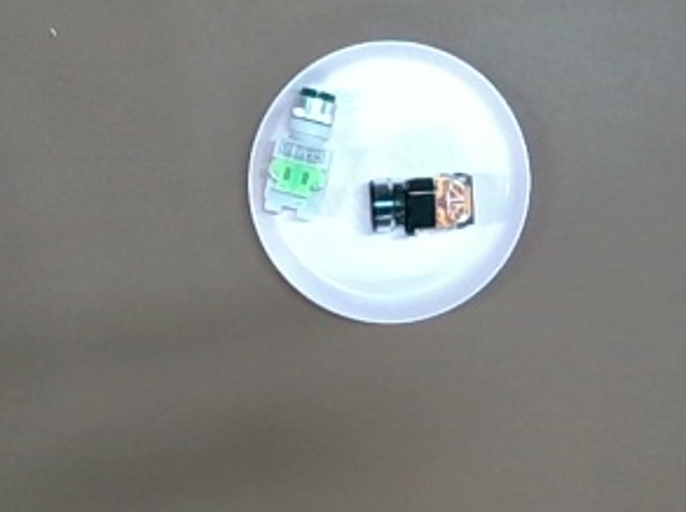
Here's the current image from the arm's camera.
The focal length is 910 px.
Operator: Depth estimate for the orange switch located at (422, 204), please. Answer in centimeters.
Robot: 59.2 cm
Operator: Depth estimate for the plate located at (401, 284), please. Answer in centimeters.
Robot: 61.9 cm
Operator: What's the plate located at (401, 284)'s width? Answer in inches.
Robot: 7.3 in
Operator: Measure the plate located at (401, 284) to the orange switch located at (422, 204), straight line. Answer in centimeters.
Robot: 6.0 cm
